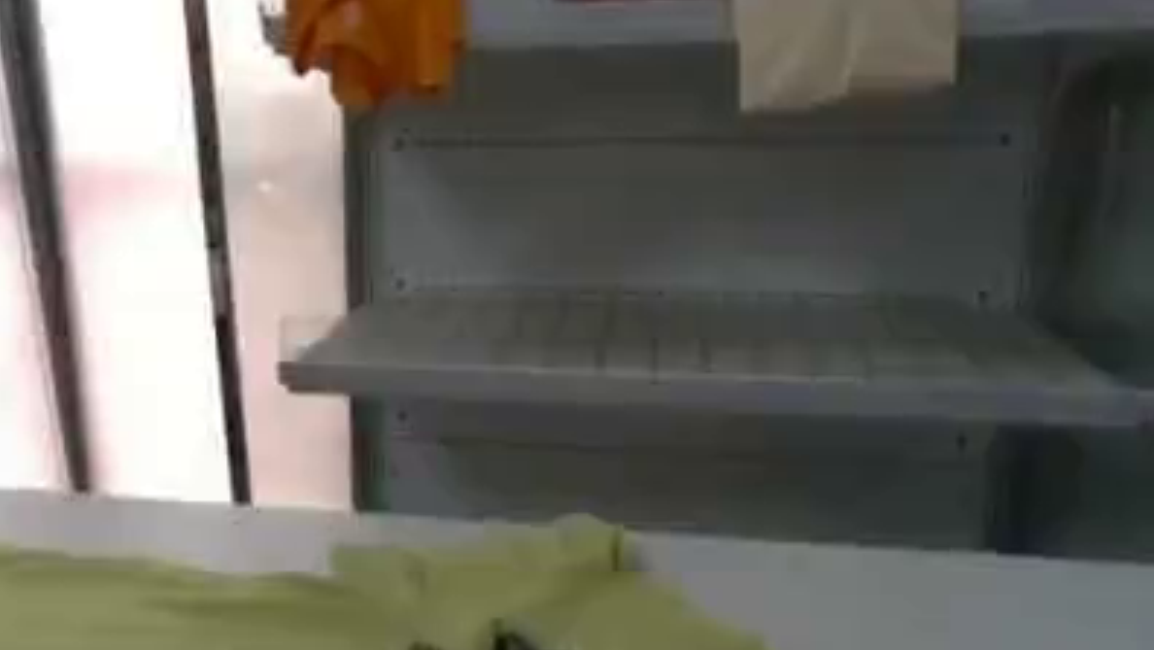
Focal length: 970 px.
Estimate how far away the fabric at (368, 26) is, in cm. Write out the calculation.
True size ~ 18.1 cm
Opposite edges: (287, 26), (461, 26)
Apparent size = 461 - 287 = 174 px
Distance from the camera = focal length * true size / apparent size = 970 * 18.1 / 174 = 100.9 cm
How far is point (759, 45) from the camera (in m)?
0.885
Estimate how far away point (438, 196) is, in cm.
135.4
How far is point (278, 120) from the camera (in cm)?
156.9
